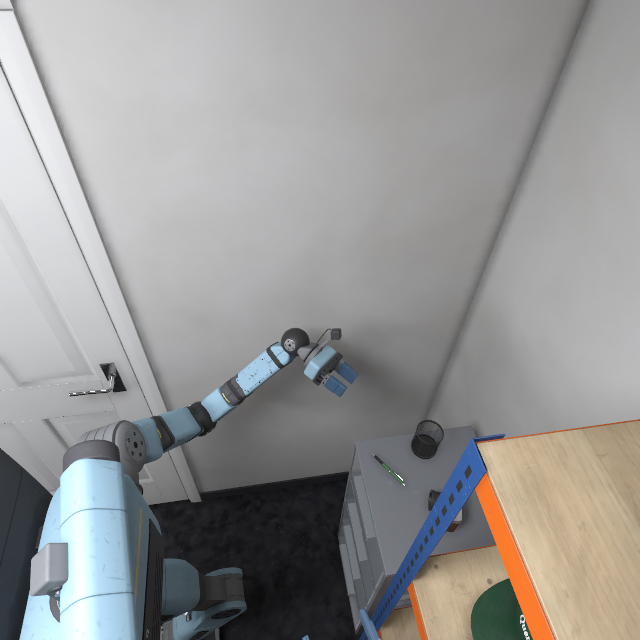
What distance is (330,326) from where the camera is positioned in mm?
1474

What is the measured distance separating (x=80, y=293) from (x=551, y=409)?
1.194 metres

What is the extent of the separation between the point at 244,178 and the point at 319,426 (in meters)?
1.155

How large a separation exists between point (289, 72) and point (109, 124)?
358 mm

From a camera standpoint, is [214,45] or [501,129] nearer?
[214,45]

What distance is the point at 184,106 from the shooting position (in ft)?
3.011

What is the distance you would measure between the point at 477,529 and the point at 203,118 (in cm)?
125.2

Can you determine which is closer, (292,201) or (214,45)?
(214,45)

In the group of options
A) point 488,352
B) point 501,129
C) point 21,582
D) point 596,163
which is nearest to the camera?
point 21,582

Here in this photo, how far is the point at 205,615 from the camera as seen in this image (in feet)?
4.862

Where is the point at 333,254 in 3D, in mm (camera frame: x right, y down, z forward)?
(35, -172, 1258)

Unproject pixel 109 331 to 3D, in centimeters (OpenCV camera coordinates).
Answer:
(-58.6, 3.2, 133.7)

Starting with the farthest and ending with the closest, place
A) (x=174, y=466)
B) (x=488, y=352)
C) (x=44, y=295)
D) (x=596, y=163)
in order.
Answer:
1. (x=174, y=466)
2. (x=488, y=352)
3. (x=44, y=295)
4. (x=596, y=163)

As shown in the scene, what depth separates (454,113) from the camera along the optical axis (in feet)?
3.344

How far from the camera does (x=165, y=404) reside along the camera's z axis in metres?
1.625

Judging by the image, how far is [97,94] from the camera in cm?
87.7

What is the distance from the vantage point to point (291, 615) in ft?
6.395

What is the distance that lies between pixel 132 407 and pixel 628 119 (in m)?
1.550

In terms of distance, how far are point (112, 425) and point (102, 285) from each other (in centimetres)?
38.0

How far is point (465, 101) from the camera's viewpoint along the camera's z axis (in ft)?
3.291

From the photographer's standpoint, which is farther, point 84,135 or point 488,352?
point 488,352

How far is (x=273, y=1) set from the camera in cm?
81.4

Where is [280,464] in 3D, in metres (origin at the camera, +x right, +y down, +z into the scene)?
(-0.174, 0.638, 2.122)
